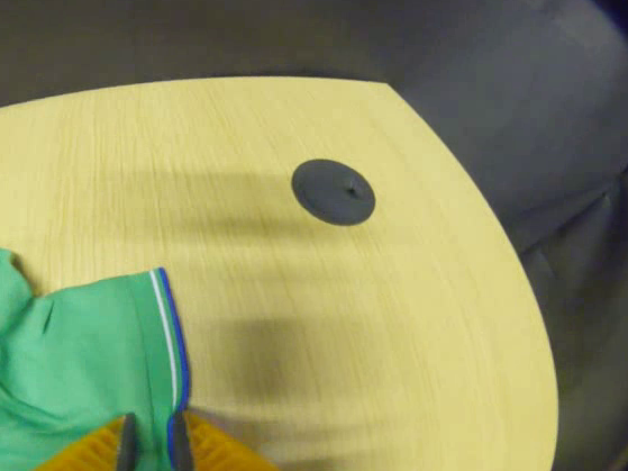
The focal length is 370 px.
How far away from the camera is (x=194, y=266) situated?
0.16m

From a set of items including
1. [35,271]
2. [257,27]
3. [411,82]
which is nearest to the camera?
[35,271]

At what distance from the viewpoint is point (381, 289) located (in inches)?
7.46

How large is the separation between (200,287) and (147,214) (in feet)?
0.17

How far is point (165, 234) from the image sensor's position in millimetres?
166

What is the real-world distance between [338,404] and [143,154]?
186 millimetres

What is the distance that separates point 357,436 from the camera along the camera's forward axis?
145mm

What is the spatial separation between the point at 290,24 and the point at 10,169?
0.23 meters

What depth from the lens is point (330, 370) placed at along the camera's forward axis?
15.7cm

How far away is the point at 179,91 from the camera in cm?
23.9

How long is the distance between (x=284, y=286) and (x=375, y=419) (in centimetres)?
8.7

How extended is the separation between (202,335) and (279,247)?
0.207ft

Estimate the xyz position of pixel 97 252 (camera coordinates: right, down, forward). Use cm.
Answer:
(-10.2, 0.8, 14.8)

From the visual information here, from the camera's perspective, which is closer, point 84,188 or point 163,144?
point 84,188

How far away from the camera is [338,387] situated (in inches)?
6.06

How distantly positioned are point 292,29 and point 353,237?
18.2 cm

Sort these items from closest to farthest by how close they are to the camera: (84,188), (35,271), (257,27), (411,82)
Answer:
(35,271) → (84,188) → (257,27) → (411,82)

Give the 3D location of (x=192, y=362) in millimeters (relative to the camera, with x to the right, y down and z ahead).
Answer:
(-48, 62, 138)

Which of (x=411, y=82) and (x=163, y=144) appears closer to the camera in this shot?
(x=163, y=144)

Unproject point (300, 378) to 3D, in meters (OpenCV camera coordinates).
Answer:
(-0.002, 0.070, 0.150)

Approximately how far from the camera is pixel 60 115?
0.20 metres

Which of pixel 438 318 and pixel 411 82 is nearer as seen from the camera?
pixel 438 318

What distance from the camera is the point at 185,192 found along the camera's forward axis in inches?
7.22
